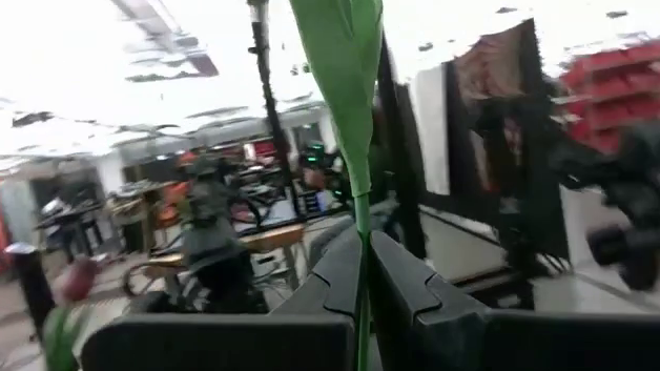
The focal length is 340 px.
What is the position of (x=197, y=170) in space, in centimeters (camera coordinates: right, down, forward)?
(-22.8, -2.5, 58.5)

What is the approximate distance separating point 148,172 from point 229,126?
134.5cm

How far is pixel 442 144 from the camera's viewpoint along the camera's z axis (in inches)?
138.97

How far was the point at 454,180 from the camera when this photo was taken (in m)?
3.608

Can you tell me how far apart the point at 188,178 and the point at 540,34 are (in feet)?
8.454

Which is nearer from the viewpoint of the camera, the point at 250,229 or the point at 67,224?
the point at 250,229

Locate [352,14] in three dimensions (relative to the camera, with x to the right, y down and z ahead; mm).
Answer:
(6, -48, 96)

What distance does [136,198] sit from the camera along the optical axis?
16.133 feet

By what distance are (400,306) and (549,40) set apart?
2.826 m

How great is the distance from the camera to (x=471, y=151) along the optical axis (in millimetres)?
3189

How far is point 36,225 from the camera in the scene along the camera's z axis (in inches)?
175.40

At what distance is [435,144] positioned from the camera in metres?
3.607

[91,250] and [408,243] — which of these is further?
[91,250]

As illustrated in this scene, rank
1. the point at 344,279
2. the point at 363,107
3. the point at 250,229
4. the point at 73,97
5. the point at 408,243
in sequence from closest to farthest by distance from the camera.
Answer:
the point at 344,279 < the point at 363,107 < the point at 408,243 < the point at 250,229 < the point at 73,97

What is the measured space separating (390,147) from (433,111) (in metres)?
3.141

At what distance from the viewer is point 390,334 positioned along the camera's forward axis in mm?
74

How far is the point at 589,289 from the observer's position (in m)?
2.185

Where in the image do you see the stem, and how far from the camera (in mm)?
(362,211), 100 mm
